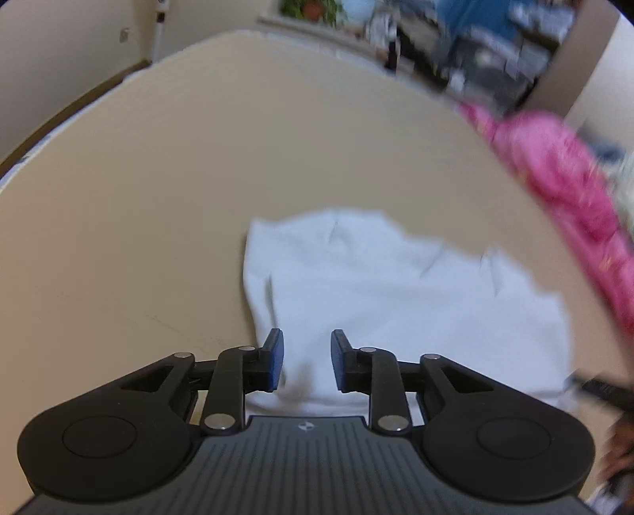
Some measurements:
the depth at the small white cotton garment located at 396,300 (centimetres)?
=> In this image, the depth of the small white cotton garment located at 396,300 is roughly 26.6 centimetres.
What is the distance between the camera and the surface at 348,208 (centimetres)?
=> The surface at 348,208 has a depth from the camera of 35.8 centimetres.
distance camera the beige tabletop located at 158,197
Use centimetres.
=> From the viewpoint of this photo, the beige tabletop located at 158,197 is 26.8 centimetres away.
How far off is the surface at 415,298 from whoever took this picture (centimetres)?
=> Along the camera's viewing axis, the surface at 415,298 is 27.4 centimetres out.
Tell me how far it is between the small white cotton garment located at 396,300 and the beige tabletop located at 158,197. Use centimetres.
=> The vector from the small white cotton garment located at 396,300 to the beige tabletop located at 158,197 has a length of 25.8 centimetres.
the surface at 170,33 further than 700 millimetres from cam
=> Yes.
